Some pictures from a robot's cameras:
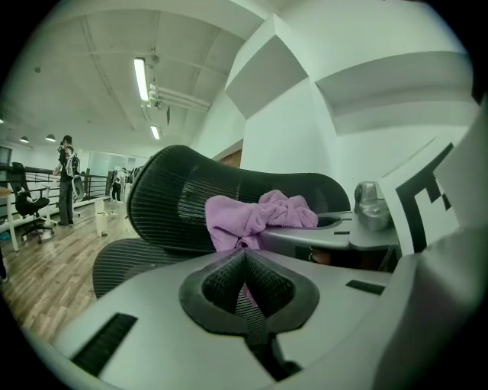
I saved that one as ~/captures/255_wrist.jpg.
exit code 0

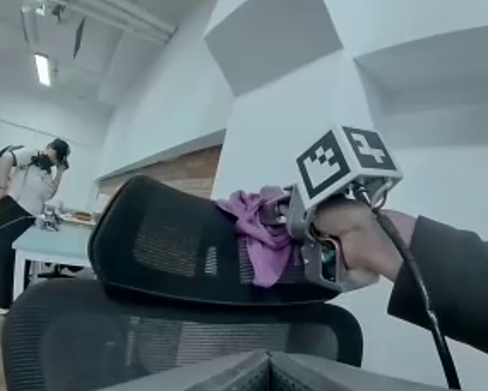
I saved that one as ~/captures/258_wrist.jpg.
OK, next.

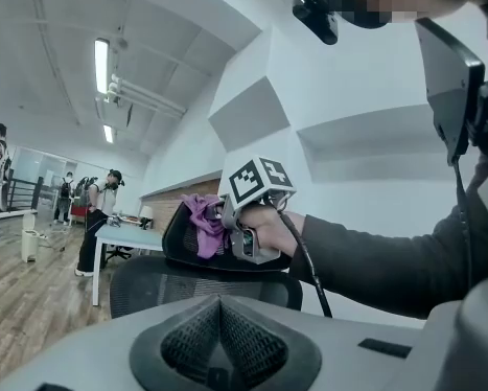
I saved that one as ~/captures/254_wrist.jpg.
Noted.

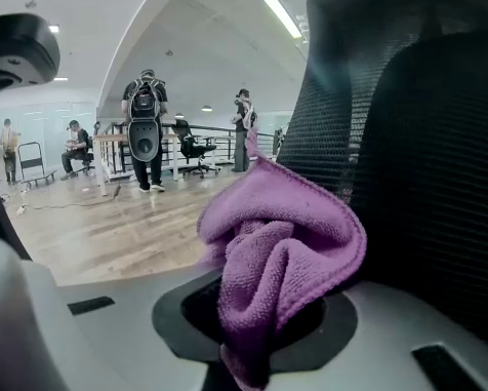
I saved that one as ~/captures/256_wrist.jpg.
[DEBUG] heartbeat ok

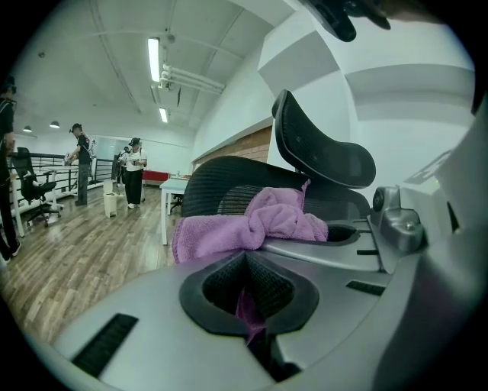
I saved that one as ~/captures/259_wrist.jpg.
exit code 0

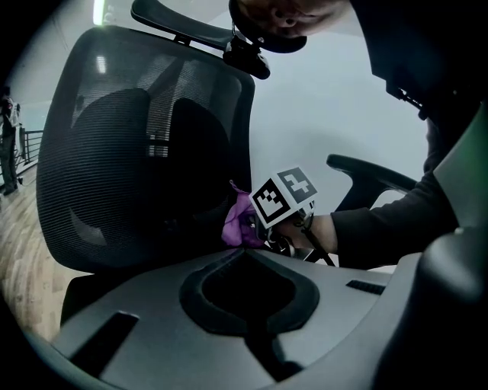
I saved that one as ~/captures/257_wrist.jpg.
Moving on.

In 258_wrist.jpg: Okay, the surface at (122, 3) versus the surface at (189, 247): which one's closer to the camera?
The surface at (189, 247)
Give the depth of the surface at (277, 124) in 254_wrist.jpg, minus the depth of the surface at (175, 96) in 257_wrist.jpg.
0.447 meters
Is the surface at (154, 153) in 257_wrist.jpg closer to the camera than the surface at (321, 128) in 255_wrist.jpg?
Yes
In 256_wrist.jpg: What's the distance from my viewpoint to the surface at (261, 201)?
0.096 meters
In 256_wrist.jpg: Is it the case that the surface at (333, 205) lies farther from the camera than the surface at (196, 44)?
No
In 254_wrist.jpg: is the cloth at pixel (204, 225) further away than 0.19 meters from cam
Yes
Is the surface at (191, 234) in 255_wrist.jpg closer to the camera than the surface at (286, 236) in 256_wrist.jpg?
No
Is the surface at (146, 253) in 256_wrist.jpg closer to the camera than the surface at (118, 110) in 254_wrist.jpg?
Yes
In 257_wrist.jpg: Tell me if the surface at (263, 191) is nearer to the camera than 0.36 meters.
Yes
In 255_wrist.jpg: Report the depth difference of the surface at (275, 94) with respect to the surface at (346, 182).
0.063 meters
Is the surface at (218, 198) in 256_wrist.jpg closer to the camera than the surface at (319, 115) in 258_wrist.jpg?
Yes
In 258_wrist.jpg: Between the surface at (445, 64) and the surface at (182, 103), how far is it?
1.330 meters
